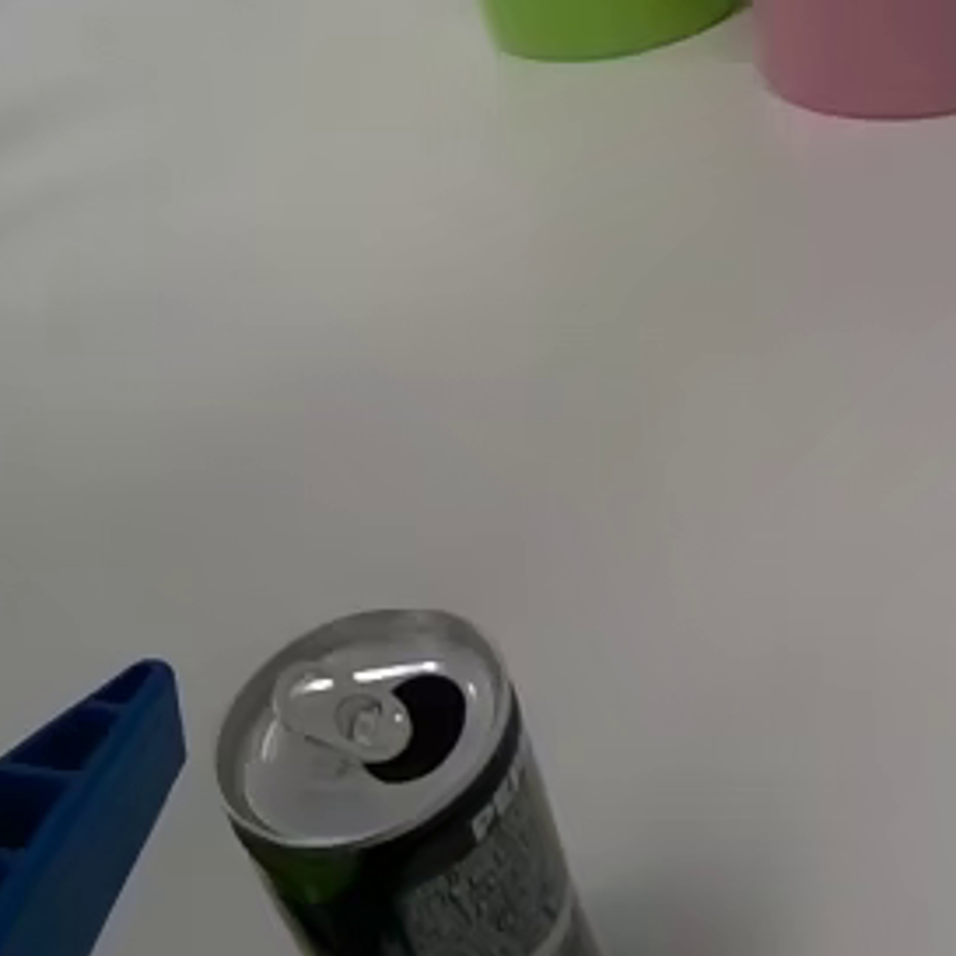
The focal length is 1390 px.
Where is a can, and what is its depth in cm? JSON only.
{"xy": [421, 884], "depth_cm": 23.1}
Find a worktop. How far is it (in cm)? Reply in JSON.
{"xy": [737, 323], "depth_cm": 51.0}
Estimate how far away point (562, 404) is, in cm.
48.4
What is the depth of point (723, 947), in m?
0.304
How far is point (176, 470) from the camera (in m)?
0.481
